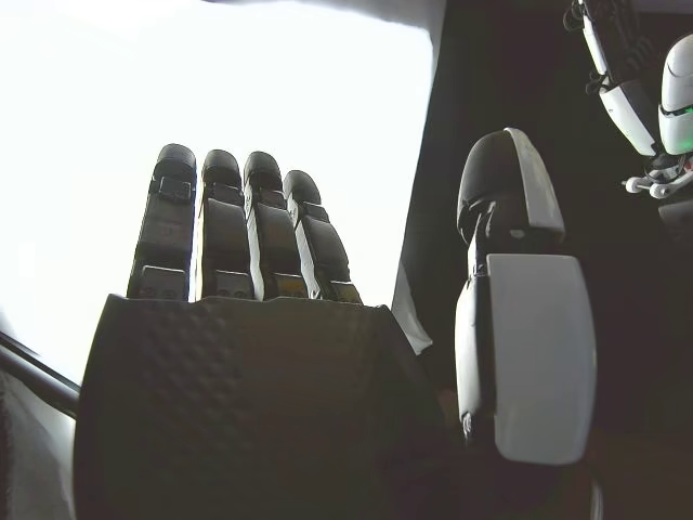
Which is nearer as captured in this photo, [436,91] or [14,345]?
[14,345]

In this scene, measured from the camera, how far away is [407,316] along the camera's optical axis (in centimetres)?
68.8

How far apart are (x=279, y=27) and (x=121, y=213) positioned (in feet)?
0.827

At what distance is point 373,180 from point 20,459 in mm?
517

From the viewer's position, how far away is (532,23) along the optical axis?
0.511 metres

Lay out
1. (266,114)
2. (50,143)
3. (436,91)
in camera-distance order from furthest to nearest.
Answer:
(436,91)
(266,114)
(50,143)

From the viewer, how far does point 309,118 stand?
1.335 ft

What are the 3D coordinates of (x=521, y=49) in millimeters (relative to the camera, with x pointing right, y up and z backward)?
(274, 363, -523)

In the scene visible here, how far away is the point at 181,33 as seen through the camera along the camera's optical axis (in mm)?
304

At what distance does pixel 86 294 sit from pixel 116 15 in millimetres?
245

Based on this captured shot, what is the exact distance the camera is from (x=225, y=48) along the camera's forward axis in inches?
13.00

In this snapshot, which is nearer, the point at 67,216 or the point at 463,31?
the point at 67,216

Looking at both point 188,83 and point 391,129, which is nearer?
point 188,83

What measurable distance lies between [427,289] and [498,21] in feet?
1.502

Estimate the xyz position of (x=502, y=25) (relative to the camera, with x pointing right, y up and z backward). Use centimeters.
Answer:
(24.1, 39.5, -51.4)

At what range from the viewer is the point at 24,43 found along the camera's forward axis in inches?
9.51

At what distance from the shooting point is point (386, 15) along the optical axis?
428mm

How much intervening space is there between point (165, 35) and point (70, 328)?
285mm

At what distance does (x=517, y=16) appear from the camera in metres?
0.511

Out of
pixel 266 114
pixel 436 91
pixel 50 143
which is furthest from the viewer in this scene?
pixel 436 91

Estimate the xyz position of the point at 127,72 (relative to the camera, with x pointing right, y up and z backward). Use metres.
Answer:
(-0.193, 0.181, -0.288)

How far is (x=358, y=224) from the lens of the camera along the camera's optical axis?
50.4 centimetres

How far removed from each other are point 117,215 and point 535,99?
61.9cm
